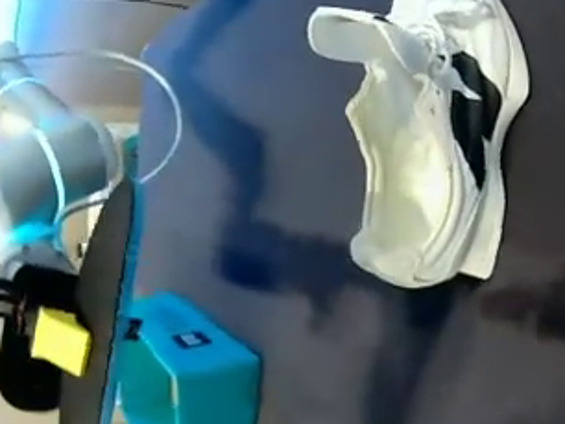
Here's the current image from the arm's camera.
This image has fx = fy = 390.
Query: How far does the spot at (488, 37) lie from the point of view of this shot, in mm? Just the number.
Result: 247
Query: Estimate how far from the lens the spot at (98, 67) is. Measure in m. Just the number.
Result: 1.980
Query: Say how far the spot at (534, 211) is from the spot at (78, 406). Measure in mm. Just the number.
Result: 333
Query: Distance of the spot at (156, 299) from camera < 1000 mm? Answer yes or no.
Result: Yes
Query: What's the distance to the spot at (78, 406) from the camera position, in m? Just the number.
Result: 0.154
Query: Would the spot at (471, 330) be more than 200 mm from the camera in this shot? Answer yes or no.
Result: Yes
